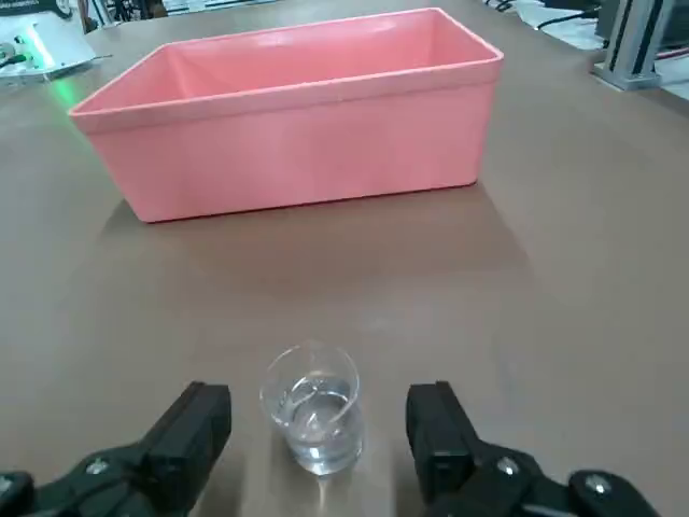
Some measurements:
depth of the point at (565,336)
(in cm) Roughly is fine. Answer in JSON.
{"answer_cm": 23}
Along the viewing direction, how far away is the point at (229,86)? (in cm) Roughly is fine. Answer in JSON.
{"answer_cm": 51}
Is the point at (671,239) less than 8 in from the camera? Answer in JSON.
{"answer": false}
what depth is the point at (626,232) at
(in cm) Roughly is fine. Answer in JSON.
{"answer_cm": 29}
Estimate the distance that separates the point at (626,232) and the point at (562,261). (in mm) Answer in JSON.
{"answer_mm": 59}
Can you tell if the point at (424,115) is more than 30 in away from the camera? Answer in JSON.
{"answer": false}
